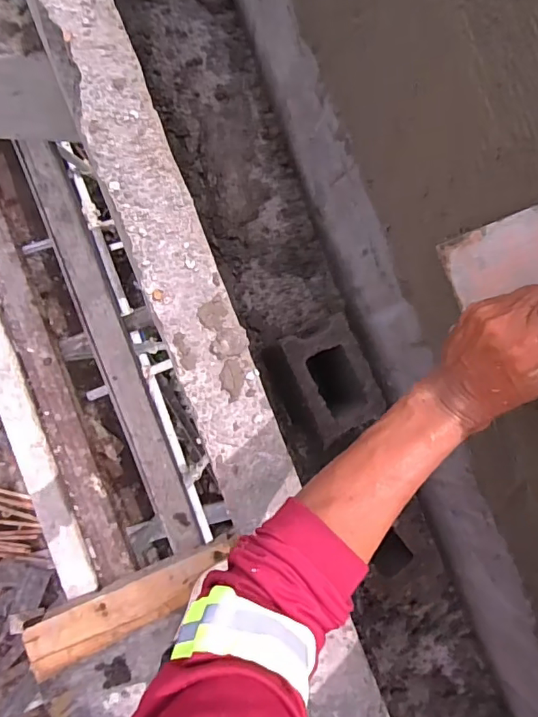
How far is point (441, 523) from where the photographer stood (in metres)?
0.831

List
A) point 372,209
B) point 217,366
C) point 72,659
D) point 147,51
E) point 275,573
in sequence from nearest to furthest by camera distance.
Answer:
point 275,573 < point 217,366 < point 372,209 < point 147,51 < point 72,659

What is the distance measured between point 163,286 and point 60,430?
31.40 inches

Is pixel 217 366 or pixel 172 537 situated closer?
pixel 217 366

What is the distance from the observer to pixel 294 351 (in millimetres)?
709

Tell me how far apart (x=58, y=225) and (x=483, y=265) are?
1.092 meters

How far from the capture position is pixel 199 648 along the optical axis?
12.71 inches

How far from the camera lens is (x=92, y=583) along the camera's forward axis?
3.954 feet

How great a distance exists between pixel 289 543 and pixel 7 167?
1.339m

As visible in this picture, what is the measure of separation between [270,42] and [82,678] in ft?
4.234

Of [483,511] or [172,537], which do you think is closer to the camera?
[483,511]

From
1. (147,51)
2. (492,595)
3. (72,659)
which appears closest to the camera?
(492,595)

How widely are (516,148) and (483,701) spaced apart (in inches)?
37.55

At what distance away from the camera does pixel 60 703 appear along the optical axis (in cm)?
109.4

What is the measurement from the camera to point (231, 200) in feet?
2.949

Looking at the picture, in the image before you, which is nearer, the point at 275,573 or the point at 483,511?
the point at 275,573

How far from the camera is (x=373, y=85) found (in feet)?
1.827

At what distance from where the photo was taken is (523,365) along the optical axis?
0.351 metres

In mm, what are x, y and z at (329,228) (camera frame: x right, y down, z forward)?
(98, -209, 818)

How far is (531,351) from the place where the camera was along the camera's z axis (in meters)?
0.343

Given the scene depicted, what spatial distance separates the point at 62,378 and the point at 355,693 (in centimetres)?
96.6

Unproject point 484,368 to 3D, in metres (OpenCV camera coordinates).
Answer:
(0.159, 0.007, 0.373)

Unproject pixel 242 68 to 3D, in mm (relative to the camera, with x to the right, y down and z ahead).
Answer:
(-46, -508, 890)
